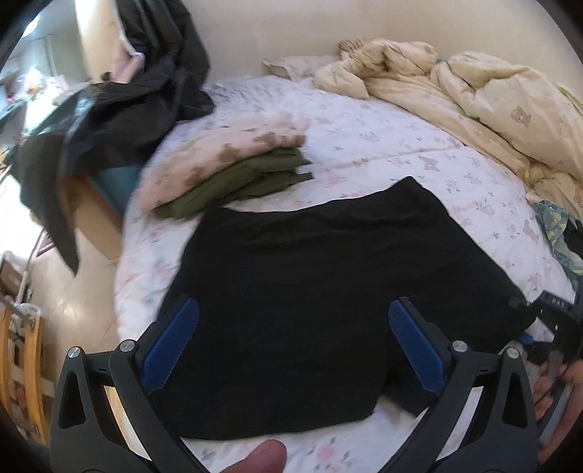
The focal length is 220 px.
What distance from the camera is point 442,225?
0.324 meters

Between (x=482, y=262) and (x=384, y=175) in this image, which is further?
(x=384, y=175)

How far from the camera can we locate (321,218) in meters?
0.355

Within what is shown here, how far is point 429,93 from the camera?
0.605m

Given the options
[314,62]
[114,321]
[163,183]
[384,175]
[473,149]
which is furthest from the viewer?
[314,62]

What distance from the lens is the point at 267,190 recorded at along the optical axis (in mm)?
402

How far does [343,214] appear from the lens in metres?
0.357

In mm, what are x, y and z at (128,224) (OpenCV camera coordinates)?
(-331, -17, 362)

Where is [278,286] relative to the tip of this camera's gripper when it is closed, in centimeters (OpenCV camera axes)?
(-1.8, 3.5, 15.7)

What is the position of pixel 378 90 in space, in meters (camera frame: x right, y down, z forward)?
(0.361, -0.600, 0.753)

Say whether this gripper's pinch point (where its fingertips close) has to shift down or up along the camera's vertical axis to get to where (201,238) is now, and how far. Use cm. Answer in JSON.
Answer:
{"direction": "up", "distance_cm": 2.7}

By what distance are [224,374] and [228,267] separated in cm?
15.1

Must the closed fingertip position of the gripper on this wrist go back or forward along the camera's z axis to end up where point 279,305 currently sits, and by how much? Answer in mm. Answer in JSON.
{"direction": "forward", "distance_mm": 139}

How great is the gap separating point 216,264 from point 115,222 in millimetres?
269

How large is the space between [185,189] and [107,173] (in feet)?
0.611

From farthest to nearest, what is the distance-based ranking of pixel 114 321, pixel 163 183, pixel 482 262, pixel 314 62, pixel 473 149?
pixel 314 62
pixel 114 321
pixel 473 149
pixel 163 183
pixel 482 262

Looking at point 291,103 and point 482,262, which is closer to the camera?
point 482,262

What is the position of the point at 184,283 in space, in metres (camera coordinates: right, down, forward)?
(-0.155, 0.072, 0.287)

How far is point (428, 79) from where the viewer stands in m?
0.636

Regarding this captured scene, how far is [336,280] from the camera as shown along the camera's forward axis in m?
0.289

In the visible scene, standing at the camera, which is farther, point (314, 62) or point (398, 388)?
point (314, 62)

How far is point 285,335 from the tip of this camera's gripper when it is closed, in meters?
0.141

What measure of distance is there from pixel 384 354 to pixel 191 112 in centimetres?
90.4

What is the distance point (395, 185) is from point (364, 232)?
125mm

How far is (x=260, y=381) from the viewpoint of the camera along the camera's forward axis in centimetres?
20.6

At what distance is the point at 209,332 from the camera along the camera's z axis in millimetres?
243

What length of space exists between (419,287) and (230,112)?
84.2 centimetres
